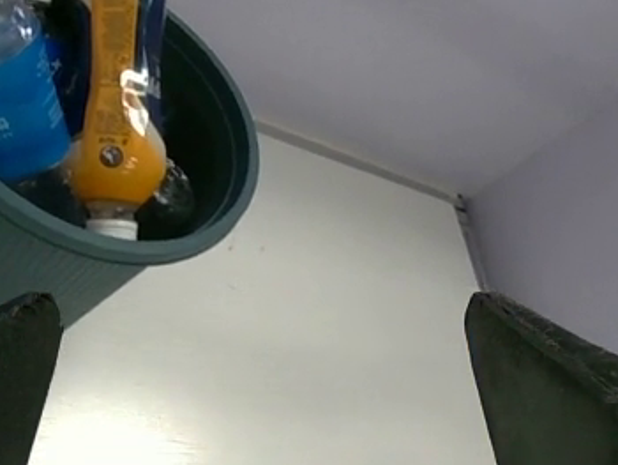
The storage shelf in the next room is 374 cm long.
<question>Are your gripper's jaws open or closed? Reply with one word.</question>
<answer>Open</answer>
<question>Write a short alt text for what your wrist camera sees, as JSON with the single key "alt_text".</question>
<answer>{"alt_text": "A dark green bin holding plastic bottles stands on a pale, shiny surface near plain walls."}</answer>
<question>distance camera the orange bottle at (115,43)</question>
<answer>Around 403 millimeters.</answer>
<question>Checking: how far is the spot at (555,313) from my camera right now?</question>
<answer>About 1016 millimeters from the camera.</answer>
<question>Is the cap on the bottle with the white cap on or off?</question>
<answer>The white cap is on the bottle.</answer>
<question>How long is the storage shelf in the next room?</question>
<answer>The storage shelf in the next room is 374 cm long.</answer>
